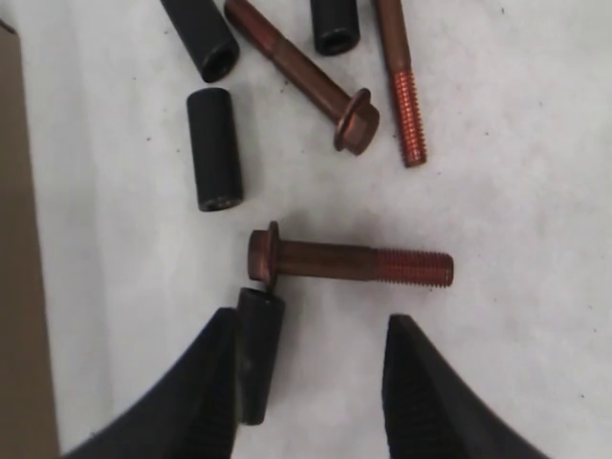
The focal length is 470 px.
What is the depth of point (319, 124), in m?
0.173
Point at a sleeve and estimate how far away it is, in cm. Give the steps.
Pixel: (260, 359)
Opposite edges: (242, 422), (263, 292)
Size in the image = sqrt((263 - 242)**2 + (422 - 292)**2) = 132 px
Physical size ~ 4.2 cm
Distance from the camera = focal length * physical size / size in the image = 470 * 4.2 / 132 = 15.0 cm
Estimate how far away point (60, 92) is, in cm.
19.3
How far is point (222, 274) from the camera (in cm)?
17.3
